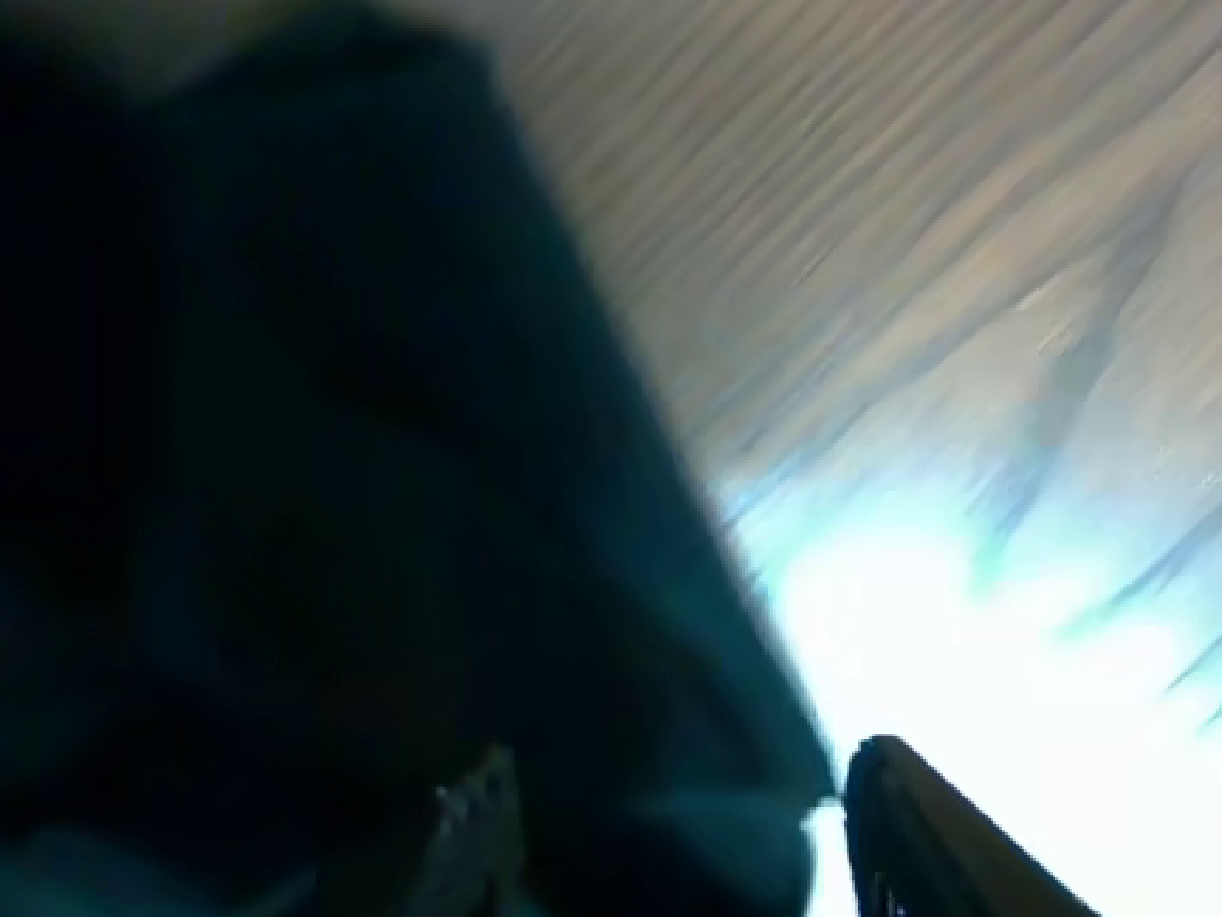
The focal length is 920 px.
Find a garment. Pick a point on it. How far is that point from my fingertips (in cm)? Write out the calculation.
Where the fingertips would meet: at (674, 783), depth ≈ 9.5 cm
Garment: at (230, 469), depth ≈ 18.2 cm
Ahead = object depth − fingertip depth = 18.2 − 9.5 = 8.7 cm
Right of the fingertips ≈ -9.0 cm
Down from the fingertips ≈ -3.2 cm
Total distance = √(ahead² + right² + down²) = √(8.7² + (-9.0)² + (-3.2)²) = 12.9 cm
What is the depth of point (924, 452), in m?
0.19
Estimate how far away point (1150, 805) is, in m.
0.20
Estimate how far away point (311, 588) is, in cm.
18.5
